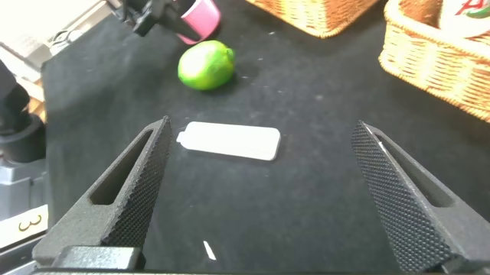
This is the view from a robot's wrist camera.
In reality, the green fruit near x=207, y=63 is 7.6 cm wide.
